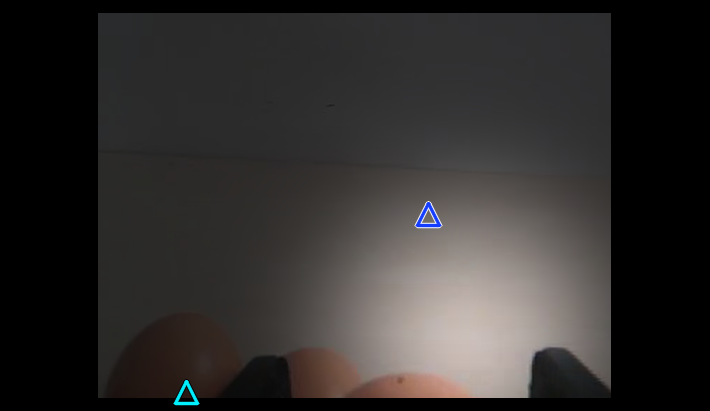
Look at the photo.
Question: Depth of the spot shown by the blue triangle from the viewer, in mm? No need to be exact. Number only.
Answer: 416

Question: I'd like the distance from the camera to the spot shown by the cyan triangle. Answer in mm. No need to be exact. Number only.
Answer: 211

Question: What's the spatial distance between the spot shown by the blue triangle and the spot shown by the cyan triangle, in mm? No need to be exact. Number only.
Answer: 231

